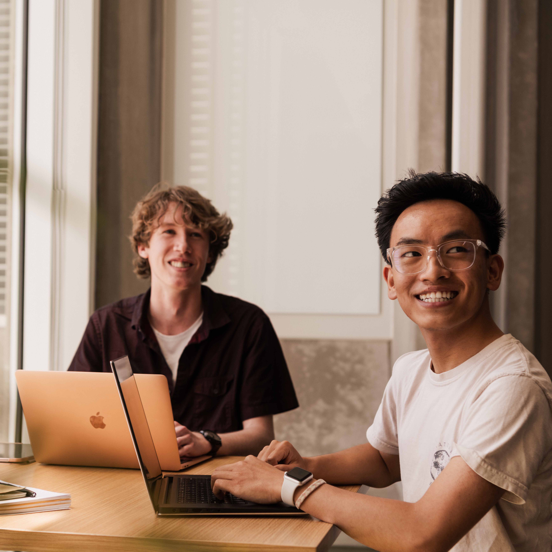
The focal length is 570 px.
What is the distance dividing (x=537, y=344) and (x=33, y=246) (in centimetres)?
239

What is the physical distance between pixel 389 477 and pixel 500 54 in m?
2.20

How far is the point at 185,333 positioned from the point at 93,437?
75 centimetres

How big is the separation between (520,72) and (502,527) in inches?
92.9

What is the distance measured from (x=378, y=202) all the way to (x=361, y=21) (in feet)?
6.87

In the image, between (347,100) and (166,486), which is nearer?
(166,486)

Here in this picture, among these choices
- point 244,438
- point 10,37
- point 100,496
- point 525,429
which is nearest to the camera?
point 525,429

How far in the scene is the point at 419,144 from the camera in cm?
281

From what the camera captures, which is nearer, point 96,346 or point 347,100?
point 96,346

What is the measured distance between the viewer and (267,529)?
2.87 feet

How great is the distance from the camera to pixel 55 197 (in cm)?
272

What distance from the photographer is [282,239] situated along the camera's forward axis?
9.83 feet

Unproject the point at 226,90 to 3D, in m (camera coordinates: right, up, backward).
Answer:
(-0.26, 0.98, -3.02)

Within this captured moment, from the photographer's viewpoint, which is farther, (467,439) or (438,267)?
(438,267)

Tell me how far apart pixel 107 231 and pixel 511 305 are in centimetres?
194

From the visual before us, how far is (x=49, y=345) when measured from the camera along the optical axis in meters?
2.68

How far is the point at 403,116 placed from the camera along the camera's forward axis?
2873mm

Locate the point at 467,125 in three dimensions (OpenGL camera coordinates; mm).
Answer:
(902, 709, -2703)

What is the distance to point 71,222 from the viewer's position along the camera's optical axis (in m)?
2.72

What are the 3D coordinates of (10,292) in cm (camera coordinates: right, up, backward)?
(-115, -7, -248)

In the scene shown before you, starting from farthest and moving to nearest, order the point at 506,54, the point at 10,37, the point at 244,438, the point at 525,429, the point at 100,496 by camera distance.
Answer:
the point at 506,54
the point at 10,37
the point at 244,438
the point at 100,496
the point at 525,429

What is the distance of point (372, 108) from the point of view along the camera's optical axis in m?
2.96

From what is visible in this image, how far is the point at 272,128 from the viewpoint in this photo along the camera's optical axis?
118 inches
